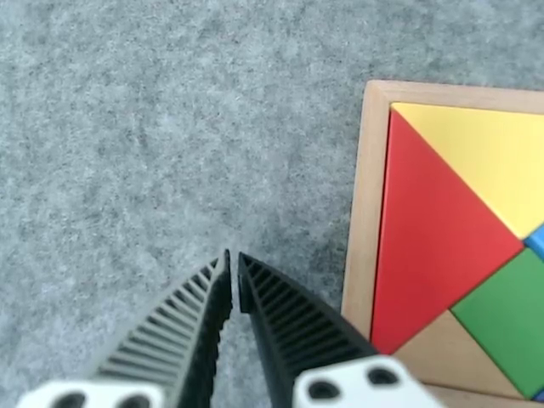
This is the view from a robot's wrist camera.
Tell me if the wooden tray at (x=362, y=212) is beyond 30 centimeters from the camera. nope
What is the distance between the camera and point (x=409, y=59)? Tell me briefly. It's roughly 16.6 centimeters from the lens.
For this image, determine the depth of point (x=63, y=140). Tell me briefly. I'd estimate 18.2 centimeters.
